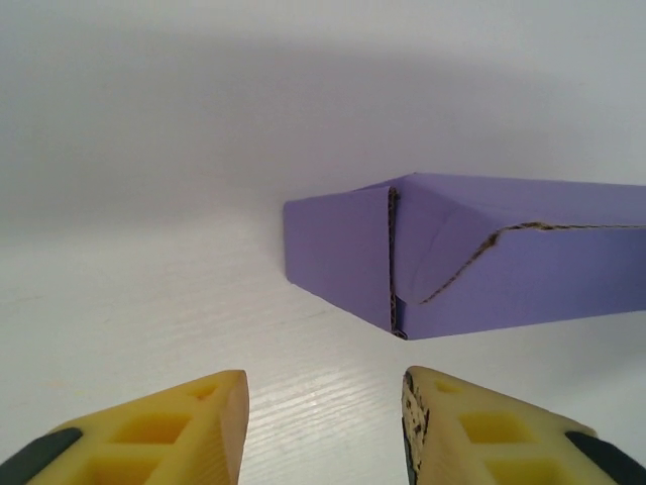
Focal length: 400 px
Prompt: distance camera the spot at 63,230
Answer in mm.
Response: 167 millimetres

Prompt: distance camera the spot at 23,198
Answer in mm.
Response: 162 millimetres

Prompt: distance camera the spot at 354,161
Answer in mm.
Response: 214 millimetres

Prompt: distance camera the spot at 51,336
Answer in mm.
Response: 167 millimetres

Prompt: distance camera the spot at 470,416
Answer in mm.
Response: 70 millimetres

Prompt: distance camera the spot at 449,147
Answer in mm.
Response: 236 millimetres

